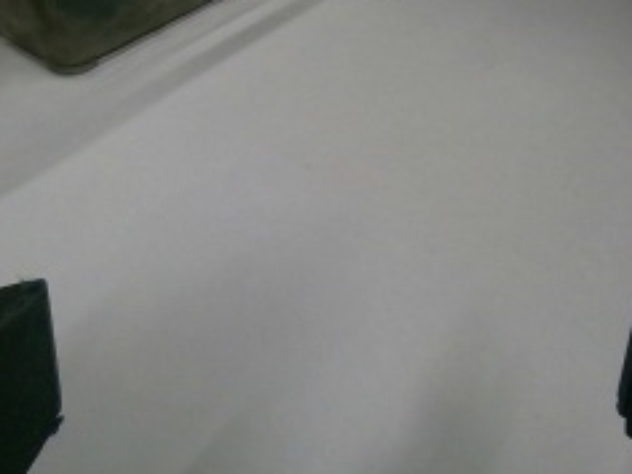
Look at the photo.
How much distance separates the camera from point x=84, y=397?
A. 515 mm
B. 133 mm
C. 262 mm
B. 133 mm
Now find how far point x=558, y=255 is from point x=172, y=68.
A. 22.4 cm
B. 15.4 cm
B. 15.4 cm
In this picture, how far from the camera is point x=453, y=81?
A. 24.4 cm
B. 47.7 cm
A. 24.4 cm
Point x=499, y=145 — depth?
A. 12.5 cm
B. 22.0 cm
B. 22.0 cm
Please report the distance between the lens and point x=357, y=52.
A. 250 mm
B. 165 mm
A. 250 mm
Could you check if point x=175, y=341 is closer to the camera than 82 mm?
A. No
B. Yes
A. No
